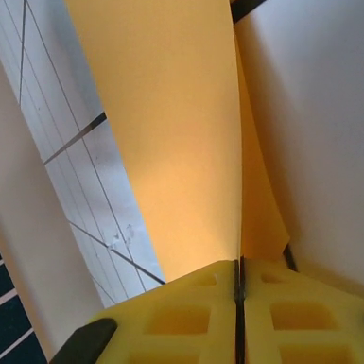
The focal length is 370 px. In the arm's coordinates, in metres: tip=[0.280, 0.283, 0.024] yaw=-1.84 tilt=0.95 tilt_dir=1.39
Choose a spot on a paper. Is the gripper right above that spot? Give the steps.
Paper: pixel (167, 90)
Where the gripper would land: (278, 255)
Offset right in the picture: about -0.046 m
Offset up in the picture: about 0.034 m
Picture right, in the arm's axes = (cos(yaw), sin(yaw)) = (cos(-1.84), sin(-1.84)) = (-0.266, -0.964)
Picture up, in the arm's axes = (-sin(yaw), cos(yaw)) = (0.964, -0.266)
Move = offset right * picture right + offset up * picture up = -0.046 * (-0.266, -0.964) + 0.034 * (0.964, -0.266) = (0.045, 0.035) m
New position = tip + move = (0.280, 0.283) + (0.045, 0.035) = (0.325, 0.318) m
Distance to move = sqrt(0.045^2 + 0.035^2) = 0.057 m
Lined up (within 0.02 m)? 0.057 >= 0.02, so no
